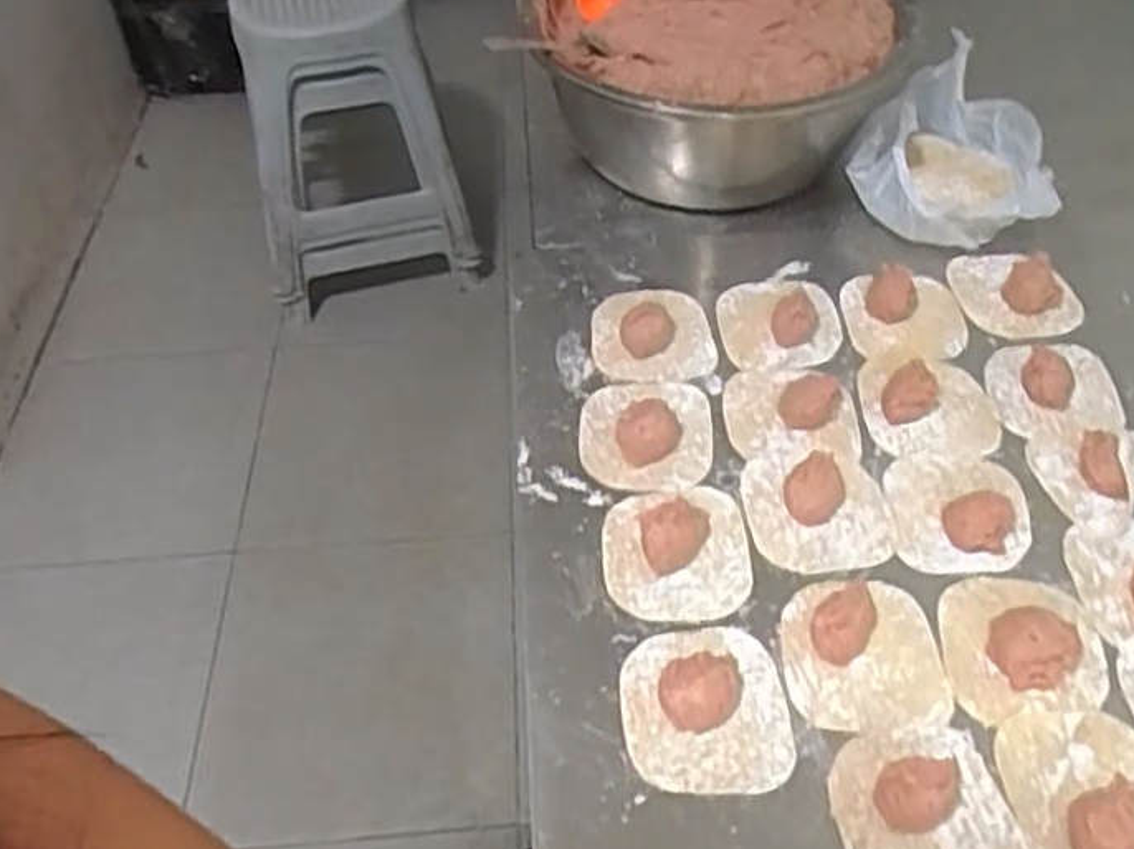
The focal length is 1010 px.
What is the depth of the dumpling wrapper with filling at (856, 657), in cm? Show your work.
Edge pixels: (779, 663), (942, 663)
Physical span ~ 8.0 cm
Span in the image = 942 - 779 = 163 px
Distance from the camera = focal length * physical span / span in the image = 1010 * 8.0 / 163 = 49.6 cm
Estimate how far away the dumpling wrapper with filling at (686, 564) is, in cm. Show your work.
Edge pixels: (600, 555), (751, 555)
Physical span ~ 8.1 cm
Span in the image = 751 - 600 = 151 px
Distance from the camera = focal length * physical span / span in the image = 1010 * 8.1 / 151 = 54.2 cm
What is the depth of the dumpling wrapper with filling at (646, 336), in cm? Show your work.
Edge pixels: (590, 337), (714, 337)
Physical span ~ 8.0 cm
Span in the image = 714 - 590 = 124 px
Distance from the camera = focal length * physical span / span in the image = 1010 * 8.0 / 124 = 65.2 cm
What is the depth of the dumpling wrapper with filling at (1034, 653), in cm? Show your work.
Edge pixels: (941, 652), (1105, 653)
Physical span ~ 8.2 cm
Span in the image = sqrt((1105 - 941)**2 + (653 - 652)**2) = 164 px
Distance from the camera = focal length * physical span / span in the image = 1010 * 8.2 / 164 = 50.5 cm
